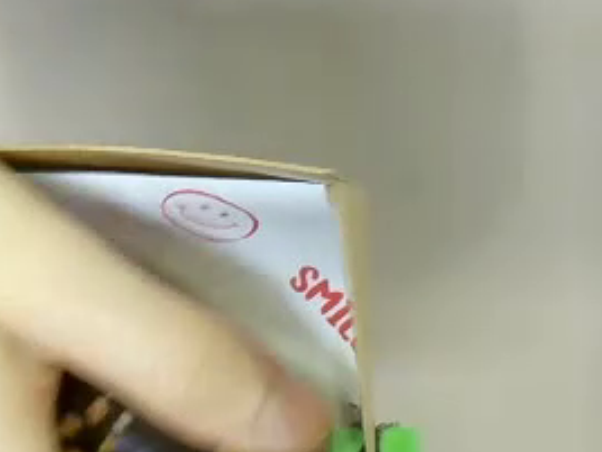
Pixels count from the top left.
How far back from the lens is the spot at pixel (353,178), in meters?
0.340 m
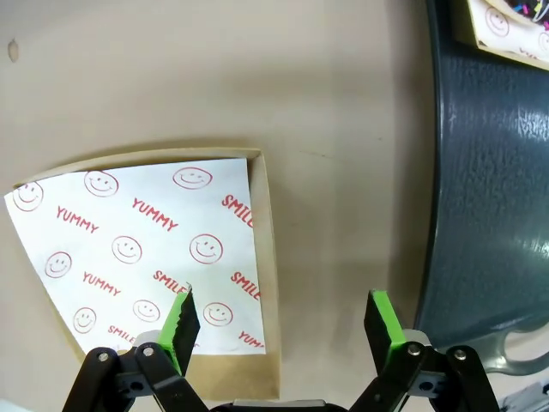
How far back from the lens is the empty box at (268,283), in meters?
0.161 m
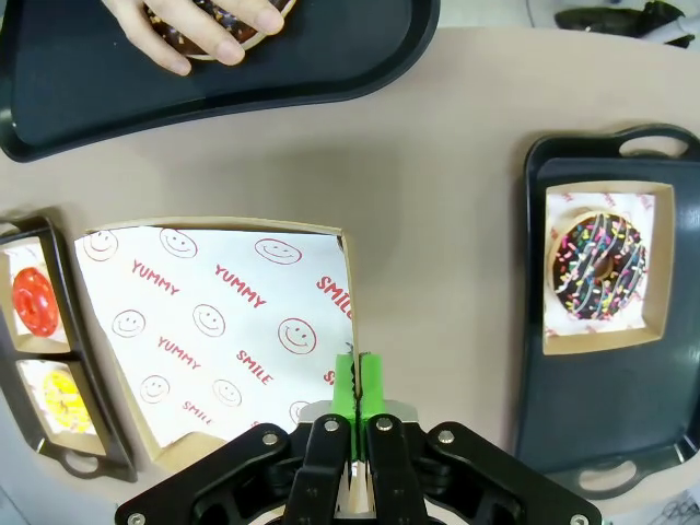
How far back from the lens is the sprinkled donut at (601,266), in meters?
0.279 m
